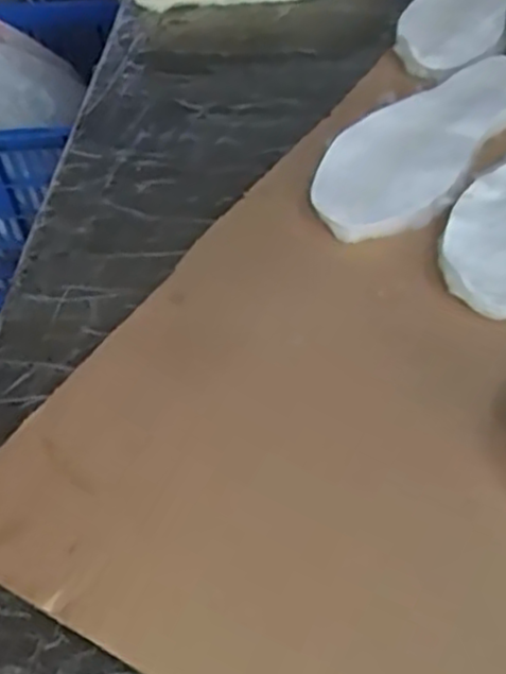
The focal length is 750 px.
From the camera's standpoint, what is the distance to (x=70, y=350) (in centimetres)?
44.7

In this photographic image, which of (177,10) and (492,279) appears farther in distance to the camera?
(177,10)

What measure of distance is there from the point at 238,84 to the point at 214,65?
45 mm

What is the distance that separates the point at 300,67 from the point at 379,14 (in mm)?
126

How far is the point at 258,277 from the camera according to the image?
19.20 inches

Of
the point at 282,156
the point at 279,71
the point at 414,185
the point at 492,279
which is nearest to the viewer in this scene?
the point at 492,279

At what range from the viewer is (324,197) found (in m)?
0.496

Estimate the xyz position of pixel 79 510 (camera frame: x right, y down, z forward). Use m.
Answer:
(-0.085, 0.084, 0.368)

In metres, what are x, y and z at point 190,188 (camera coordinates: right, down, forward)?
(-0.046, -0.109, 0.557)

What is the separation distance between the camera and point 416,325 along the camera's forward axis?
0.445 metres

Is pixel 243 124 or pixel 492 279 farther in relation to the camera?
pixel 243 124

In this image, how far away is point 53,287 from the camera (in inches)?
18.92

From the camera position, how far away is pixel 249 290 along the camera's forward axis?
47.8 cm

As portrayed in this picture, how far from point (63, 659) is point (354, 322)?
24.4 cm

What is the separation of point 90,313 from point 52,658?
8.22 inches

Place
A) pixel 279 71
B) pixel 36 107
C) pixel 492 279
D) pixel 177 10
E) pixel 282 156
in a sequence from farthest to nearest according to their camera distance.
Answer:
pixel 36 107 → pixel 177 10 → pixel 279 71 → pixel 282 156 → pixel 492 279

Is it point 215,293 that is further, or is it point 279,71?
point 279,71

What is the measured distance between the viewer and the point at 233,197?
1.781 ft

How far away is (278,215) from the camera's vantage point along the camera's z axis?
0.522 meters

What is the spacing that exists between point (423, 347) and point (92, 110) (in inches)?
14.12

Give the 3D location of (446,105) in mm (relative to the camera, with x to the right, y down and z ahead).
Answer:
(149, -178, 578)

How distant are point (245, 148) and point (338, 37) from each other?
0.203 meters

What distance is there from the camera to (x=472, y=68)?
1.984ft
